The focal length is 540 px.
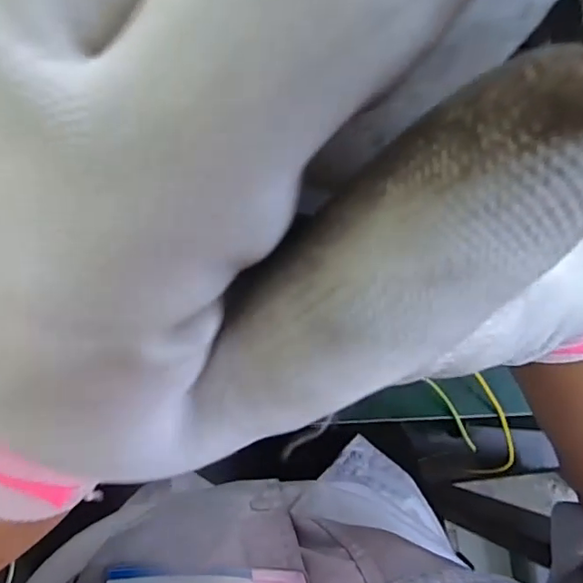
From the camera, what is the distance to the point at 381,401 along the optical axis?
1.274 feet

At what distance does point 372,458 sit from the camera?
0.484m

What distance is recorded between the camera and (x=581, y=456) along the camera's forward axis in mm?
247

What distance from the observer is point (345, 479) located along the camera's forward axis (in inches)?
17.72

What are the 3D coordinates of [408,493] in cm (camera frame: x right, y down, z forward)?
(10.1, 18.3, 47.6)

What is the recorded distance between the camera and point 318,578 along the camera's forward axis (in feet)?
0.788

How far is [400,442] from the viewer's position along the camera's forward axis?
21.89 inches

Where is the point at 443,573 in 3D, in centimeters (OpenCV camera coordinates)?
(6.4, 12.3, 22.7)

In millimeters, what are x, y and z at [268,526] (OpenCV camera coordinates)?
(-14, 138, 296)

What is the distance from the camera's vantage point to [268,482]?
36.4 centimetres

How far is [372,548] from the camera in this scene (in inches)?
10.05

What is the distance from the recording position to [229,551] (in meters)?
0.259
